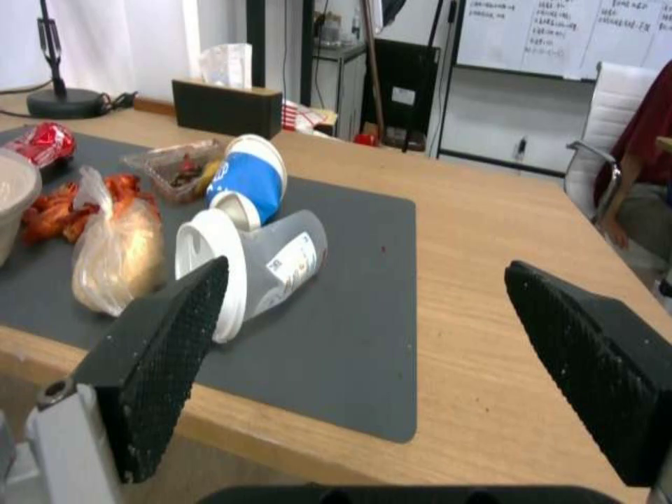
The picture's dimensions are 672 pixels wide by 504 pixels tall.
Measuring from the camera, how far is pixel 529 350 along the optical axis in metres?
0.32

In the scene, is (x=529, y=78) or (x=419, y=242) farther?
(x=529, y=78)

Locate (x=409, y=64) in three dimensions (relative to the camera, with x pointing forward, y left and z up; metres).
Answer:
(2.575, -0.556, 1.076)

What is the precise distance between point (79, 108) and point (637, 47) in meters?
2.91

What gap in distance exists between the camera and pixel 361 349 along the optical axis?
307 millimetres

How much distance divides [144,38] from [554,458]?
96.9 centimetres

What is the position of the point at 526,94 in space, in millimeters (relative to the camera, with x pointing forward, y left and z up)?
(2563, -1445, 904)

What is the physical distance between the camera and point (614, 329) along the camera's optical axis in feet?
0.27

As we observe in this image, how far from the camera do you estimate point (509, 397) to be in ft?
0.91

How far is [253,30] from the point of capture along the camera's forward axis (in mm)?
917

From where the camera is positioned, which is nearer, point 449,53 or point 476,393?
point 476,393

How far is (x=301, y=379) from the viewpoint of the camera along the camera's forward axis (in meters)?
0.28

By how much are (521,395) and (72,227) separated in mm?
481

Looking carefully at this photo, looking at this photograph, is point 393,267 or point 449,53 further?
point 449,53

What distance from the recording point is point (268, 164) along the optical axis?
1.481 ft

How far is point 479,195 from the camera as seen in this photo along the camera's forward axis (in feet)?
2.07

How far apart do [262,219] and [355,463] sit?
248 millimetres

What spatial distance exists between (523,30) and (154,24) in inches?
89.40

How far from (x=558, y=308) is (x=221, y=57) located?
810 mm

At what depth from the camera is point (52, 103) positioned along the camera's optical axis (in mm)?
736

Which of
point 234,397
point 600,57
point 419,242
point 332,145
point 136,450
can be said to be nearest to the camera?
point 136,450

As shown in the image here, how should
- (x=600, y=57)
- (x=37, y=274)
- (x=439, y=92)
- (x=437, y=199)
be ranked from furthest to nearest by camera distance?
(x=439, y=92), (x=600, y=57), (x=437, y=199), (x=37, y=274)

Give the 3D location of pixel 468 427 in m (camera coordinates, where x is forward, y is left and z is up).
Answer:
(0.255, -0.099, -0.098)
